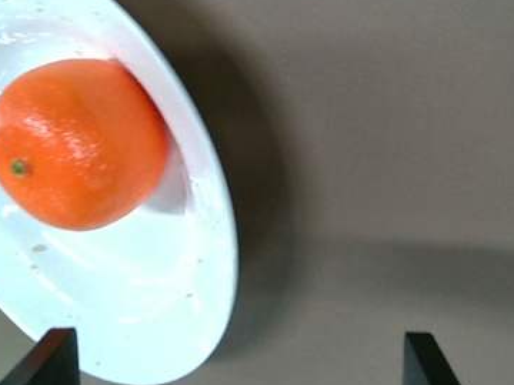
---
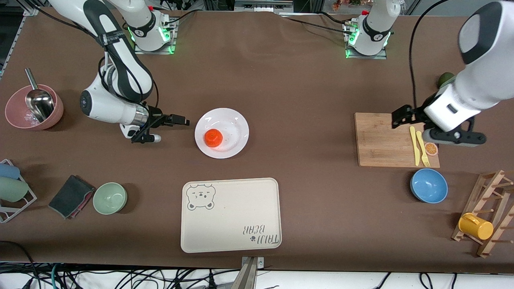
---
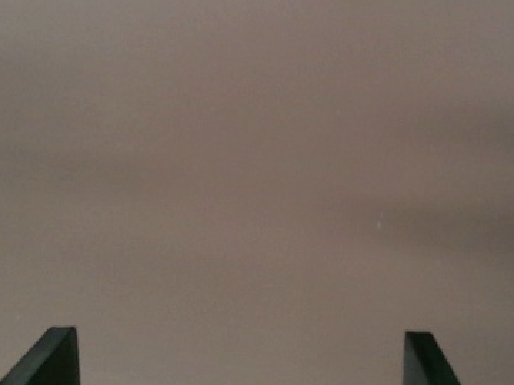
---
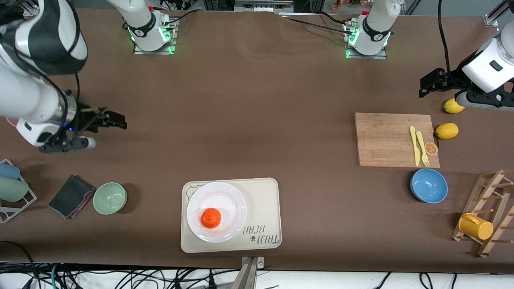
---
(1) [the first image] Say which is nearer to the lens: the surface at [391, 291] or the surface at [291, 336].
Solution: The surface at [391, 291]
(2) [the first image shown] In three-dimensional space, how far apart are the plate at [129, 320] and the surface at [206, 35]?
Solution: 0.16 m
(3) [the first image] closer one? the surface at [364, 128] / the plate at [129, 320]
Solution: The surface at [364, 128]
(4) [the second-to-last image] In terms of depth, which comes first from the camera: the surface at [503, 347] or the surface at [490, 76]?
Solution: The surface at [490, 76]
